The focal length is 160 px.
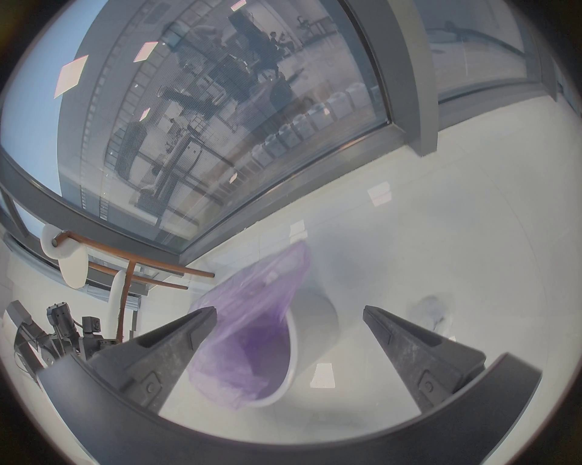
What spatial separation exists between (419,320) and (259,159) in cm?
66.1

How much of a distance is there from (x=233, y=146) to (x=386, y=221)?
1.715 feet

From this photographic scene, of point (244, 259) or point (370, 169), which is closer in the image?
point (370, 169)

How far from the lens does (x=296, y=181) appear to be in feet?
1.73

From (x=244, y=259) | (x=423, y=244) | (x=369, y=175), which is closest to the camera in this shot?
(x=423, y=244)

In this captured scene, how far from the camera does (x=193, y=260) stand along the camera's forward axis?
3.084ft

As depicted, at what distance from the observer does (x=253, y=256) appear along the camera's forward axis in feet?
1.97

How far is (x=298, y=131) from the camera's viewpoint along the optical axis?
0.45 meters

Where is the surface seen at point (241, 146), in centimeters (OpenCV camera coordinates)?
(-16.3, -29.5, 47.4)

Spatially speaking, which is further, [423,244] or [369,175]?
[369,175]

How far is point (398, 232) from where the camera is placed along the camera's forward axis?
0.34 m

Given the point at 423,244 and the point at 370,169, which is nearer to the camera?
the point at 423,244

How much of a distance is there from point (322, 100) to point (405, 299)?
56.0 centimetres

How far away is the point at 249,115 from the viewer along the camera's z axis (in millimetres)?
386

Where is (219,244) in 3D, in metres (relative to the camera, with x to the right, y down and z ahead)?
(-0.383, 0.055, 0.806)

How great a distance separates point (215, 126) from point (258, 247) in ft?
1.46

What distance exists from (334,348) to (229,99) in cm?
71.9

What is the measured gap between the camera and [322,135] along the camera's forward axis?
0.46 m

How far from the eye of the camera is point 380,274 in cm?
34.2

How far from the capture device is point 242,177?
0.59 metres

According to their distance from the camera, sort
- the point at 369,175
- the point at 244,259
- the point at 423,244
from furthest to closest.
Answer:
the point at 244,259 > the point at 369,175 > the point at 423,244

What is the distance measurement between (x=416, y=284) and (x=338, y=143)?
47.4 cm

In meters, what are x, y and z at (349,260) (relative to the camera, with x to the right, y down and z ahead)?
(0.156, 0.070, 0.397)
